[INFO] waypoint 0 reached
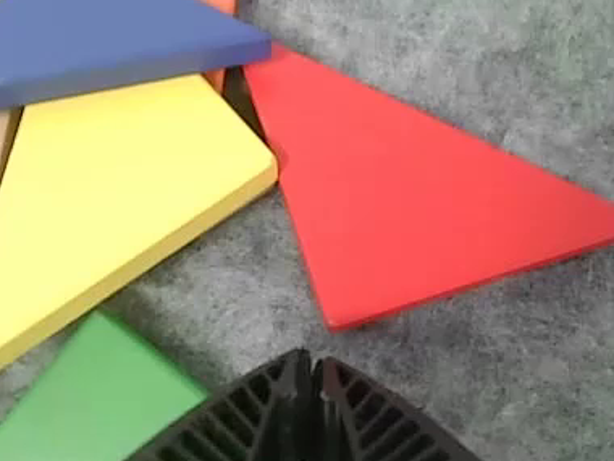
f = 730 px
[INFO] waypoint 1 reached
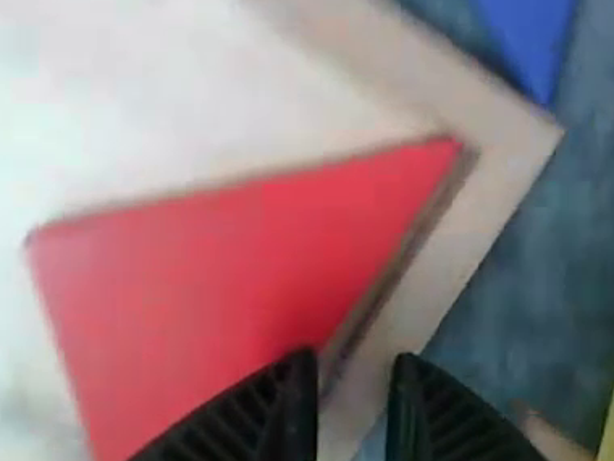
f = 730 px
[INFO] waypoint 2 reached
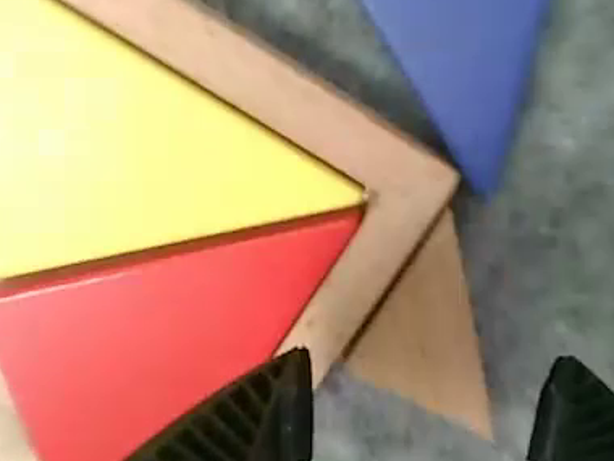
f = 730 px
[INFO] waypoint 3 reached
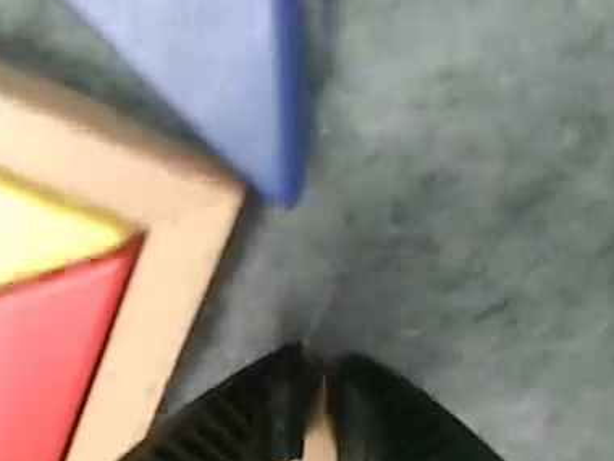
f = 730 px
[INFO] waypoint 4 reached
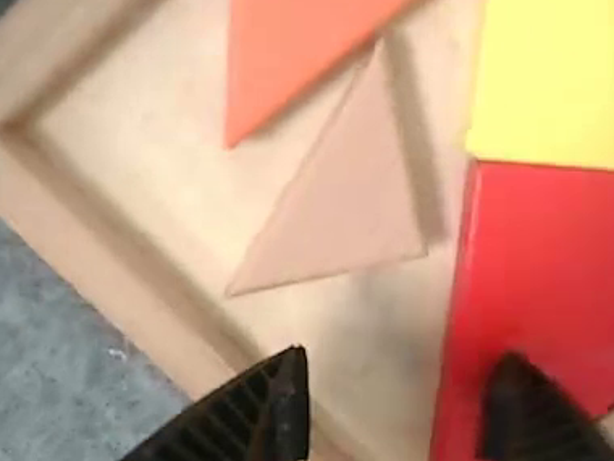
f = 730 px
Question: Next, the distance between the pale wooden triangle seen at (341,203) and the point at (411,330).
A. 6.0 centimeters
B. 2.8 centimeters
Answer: B

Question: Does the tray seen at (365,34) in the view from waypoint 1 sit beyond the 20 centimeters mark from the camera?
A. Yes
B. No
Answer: B

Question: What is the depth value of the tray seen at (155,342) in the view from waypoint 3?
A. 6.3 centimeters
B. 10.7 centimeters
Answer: B

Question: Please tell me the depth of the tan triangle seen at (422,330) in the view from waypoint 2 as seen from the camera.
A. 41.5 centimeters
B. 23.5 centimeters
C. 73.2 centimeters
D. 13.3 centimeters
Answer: D

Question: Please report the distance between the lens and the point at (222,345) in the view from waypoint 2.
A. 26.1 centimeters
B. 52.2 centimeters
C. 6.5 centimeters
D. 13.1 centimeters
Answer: D

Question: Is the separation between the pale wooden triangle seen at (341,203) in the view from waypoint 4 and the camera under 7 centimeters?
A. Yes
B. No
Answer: B

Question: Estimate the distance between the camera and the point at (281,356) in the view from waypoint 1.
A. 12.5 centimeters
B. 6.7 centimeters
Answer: A

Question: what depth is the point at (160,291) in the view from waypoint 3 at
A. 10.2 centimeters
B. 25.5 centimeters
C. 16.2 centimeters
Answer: A

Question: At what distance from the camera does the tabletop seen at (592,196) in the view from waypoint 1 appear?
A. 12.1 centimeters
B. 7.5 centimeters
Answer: A

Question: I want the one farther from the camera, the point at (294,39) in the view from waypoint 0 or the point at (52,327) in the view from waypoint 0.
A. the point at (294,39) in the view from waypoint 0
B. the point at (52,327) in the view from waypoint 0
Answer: A

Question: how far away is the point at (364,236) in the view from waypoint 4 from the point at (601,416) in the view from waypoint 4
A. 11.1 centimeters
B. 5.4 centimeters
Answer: B

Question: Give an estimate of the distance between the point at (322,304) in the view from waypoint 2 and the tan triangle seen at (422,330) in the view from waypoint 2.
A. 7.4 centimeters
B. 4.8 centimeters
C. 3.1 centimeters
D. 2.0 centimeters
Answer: D

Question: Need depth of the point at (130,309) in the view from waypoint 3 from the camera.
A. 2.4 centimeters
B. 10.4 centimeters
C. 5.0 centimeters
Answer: B

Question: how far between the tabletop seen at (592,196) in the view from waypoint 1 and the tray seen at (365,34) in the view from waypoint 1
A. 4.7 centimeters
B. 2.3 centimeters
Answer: A

